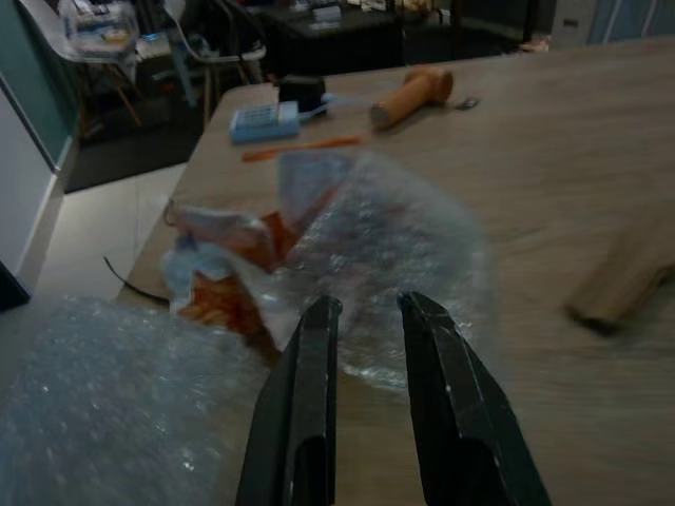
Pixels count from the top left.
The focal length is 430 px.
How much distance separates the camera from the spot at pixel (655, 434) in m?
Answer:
0.201 meters
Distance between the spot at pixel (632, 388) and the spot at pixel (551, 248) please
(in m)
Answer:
0.113 meters
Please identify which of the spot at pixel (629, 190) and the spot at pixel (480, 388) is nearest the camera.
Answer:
the spot at pixel (480, 388)
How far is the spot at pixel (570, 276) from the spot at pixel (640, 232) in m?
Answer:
0.070 meters
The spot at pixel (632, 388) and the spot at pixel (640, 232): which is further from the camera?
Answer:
the spot at pixel (640, 232)
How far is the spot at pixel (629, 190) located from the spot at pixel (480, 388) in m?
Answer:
0.354 meters
